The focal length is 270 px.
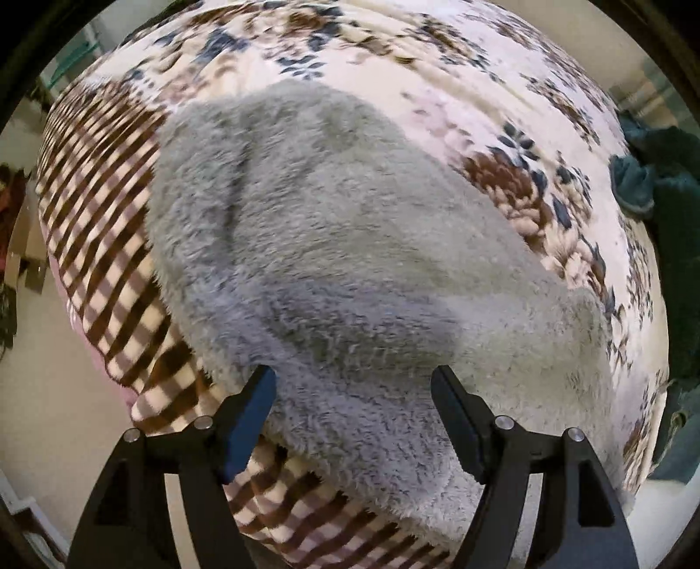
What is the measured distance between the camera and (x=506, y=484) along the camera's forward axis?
0.148 ft

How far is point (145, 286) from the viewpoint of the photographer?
0.539ft

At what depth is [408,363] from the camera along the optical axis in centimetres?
15.9

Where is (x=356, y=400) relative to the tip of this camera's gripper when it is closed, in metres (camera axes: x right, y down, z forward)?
(0.003, 0.027, 0.018)

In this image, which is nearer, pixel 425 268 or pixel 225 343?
pixel 225 343

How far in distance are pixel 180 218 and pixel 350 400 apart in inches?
5.90

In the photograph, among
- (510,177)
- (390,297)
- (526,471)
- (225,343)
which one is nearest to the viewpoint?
(526,471)

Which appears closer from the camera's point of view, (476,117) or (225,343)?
(225,343)

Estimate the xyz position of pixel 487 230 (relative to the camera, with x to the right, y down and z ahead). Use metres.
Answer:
(0.113, -0.053, 0.199)

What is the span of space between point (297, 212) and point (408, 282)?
85 millimetres

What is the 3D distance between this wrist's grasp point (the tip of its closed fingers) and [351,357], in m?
0.023

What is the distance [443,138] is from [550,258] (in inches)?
7.17

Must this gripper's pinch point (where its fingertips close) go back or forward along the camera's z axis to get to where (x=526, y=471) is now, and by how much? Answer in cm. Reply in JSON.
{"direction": "back", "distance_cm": 8.3}

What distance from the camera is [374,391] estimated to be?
0.153 metres

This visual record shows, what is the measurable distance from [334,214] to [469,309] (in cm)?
11.3

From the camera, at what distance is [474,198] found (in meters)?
0.202

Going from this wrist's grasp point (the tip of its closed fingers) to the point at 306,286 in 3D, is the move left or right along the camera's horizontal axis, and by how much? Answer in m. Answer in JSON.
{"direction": "left", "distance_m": 0.026}

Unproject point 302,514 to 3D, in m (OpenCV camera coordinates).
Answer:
(-0.038, 0.166, 0.150)

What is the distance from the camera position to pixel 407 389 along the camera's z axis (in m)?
0.155

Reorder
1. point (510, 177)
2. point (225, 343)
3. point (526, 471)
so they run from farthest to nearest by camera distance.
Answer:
point (510, 177)
point (225, 343)
point (526, 471)

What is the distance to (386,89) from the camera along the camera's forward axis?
0.235m

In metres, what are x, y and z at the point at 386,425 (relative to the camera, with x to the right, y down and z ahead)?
(0.021, 0.078, 0.146)

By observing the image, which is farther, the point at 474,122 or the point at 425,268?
the point at 474,122

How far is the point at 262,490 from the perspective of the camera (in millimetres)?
148

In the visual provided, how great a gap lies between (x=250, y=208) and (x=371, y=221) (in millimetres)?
78

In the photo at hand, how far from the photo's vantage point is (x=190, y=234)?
13.6 cm

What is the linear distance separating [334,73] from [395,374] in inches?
12.08
